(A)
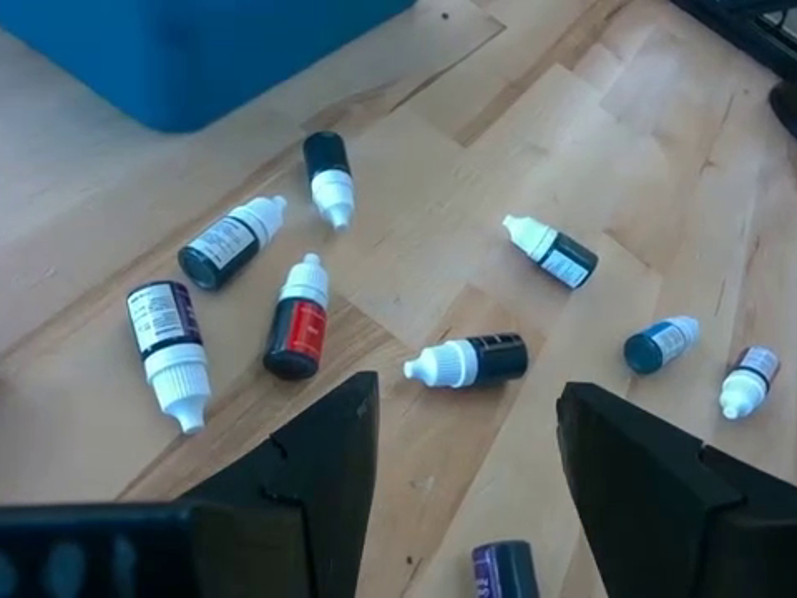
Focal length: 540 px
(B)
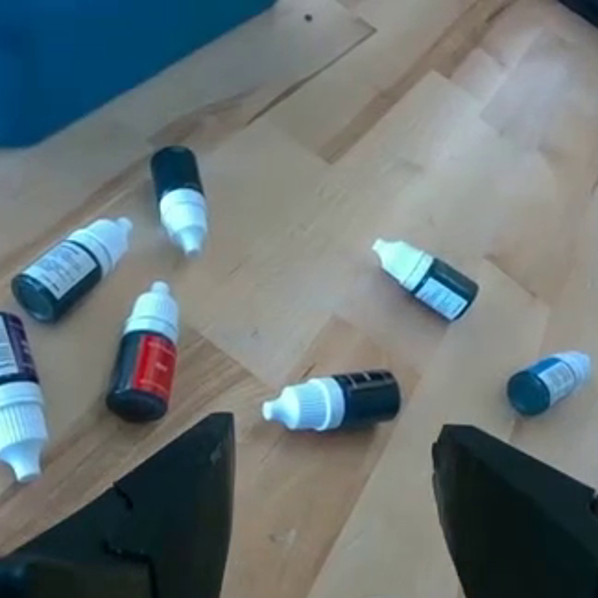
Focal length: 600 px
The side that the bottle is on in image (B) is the left.
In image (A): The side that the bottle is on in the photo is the left.
